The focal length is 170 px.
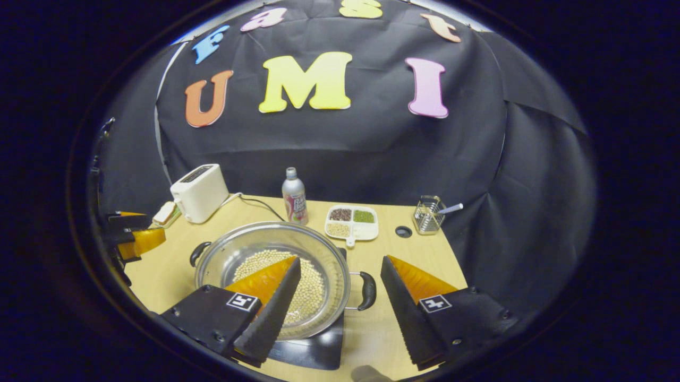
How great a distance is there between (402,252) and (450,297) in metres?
0.380

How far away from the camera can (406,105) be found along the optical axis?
1.622 feet

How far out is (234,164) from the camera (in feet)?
2.204

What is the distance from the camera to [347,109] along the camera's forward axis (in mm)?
533

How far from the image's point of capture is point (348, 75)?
460mm

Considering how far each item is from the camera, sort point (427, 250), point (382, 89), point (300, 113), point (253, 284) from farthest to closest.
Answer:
1. point (300, 113)
2. point (382, 89)
3. point (427, 250)
4. point (253, 284)

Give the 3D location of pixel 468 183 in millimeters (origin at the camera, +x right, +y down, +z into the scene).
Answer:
(572, -56, 600)

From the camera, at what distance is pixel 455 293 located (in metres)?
0.066

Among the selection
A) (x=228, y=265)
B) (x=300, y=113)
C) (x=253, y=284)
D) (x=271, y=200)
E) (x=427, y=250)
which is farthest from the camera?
(x=271, y=200)

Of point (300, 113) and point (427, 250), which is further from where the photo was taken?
point (300, 113)

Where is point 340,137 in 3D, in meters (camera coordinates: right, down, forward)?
(0.001, -0.238, 0.594)

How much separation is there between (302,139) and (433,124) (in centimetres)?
50.1

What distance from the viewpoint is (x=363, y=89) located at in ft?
1.594

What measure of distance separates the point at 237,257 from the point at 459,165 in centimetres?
81.3

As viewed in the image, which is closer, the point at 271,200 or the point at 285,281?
the point at 285,281

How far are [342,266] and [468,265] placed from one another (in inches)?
33.49

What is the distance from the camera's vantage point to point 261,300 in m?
0.074

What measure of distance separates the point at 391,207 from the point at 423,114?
1.341 ft

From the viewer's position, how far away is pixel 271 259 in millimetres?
309

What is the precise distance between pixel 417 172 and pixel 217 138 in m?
0.894

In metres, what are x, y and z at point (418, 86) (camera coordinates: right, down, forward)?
(0.281, -0.435, 0.441)

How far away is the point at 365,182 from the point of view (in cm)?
68.5

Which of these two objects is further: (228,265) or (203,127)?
(203,127)
